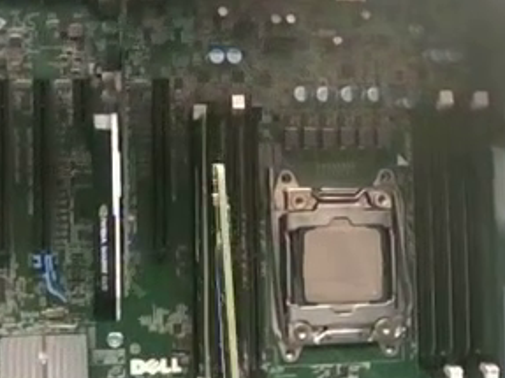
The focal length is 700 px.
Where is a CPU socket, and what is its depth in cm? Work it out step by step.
Position in the image: (340, 290)
Edges: (339, 189), (339, 343)
Size in the image = 343 − 189 = 154 px
Real size ≈ 8.3 cm
Distance = focal length × real size ÷ size in the image = 700 × 8.3 ÷ 154 = 37.7 cm
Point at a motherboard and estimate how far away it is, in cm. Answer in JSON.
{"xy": [65, 129], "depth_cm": 36.5}
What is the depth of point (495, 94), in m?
0.387
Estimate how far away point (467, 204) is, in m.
0.390
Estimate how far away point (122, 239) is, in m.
0.297
